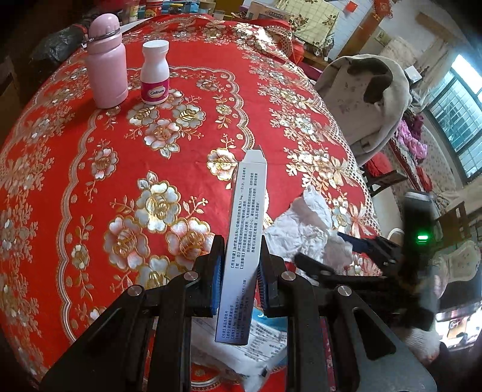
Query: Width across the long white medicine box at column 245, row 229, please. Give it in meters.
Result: 0.017
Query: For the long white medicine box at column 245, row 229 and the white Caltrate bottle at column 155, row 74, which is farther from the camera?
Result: white Caltrate bottle
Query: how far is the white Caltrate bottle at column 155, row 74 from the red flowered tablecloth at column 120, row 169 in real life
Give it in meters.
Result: 0.151
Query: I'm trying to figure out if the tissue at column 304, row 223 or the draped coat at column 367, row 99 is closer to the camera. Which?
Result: tissue
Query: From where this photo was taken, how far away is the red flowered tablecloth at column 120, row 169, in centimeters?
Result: 20.2
